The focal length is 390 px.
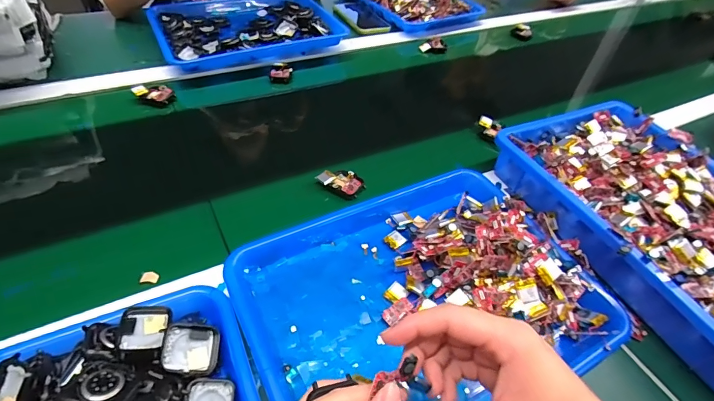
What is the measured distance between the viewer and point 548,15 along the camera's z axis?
948 mm

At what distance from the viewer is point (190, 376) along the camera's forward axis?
299 millimetres

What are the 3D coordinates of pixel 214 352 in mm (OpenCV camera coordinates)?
(-117, 125, 318)

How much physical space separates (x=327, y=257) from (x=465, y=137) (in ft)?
1.107

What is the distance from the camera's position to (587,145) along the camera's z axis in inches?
20.28

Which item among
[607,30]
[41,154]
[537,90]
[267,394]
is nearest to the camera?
[267,394]

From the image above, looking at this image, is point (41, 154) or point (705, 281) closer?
point (705, 281)

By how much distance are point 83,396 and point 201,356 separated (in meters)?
0.079

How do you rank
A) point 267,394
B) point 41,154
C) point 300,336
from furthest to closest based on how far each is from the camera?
point 41,154 > point 300,336 > point 267,394

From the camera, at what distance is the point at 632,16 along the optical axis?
109.2 centimetres

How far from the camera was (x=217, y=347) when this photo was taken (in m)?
0.320

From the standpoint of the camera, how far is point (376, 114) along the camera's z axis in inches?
39.35

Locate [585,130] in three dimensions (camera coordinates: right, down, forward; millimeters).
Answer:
(314, -96, 531)

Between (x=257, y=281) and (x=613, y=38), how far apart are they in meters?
1.293

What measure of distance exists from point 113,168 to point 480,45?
1.412 metres

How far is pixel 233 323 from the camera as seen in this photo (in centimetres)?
33.3

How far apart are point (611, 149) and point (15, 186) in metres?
0.907

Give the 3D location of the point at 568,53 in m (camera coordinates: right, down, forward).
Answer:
(0.693, -0.482, 1.268)

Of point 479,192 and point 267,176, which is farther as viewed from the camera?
point 267,176

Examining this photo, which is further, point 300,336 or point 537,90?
point 537,90

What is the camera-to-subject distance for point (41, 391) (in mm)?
276

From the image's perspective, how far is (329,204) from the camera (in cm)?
49.7

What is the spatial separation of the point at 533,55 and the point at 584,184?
1.048 meters
